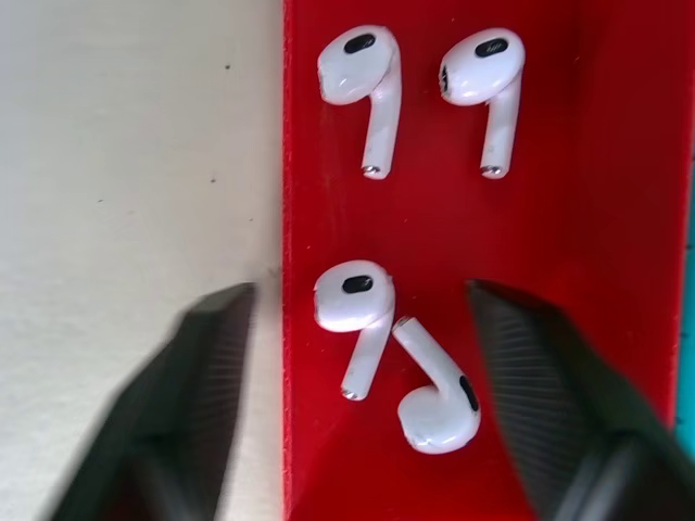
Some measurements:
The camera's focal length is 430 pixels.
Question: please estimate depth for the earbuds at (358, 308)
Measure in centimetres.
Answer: 10 cm

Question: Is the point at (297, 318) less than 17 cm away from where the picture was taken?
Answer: yes

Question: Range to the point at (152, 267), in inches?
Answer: 4 in

